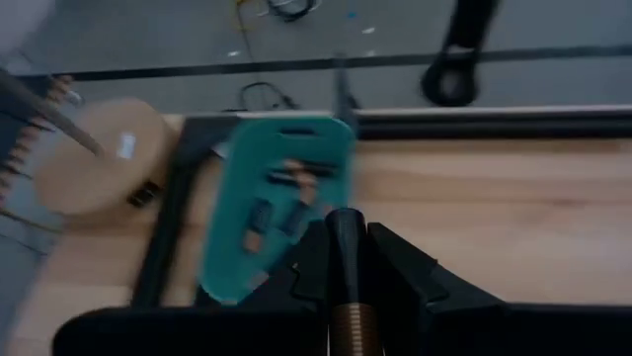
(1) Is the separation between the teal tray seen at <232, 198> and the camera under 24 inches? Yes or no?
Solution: yes
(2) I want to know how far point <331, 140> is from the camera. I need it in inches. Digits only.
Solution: 11.1
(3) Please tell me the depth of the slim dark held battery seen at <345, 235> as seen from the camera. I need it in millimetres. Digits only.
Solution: 90
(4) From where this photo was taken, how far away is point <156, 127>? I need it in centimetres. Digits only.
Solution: 32.4
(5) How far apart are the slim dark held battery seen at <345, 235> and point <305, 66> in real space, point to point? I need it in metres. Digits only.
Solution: 1.580
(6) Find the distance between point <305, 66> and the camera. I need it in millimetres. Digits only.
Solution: 1561
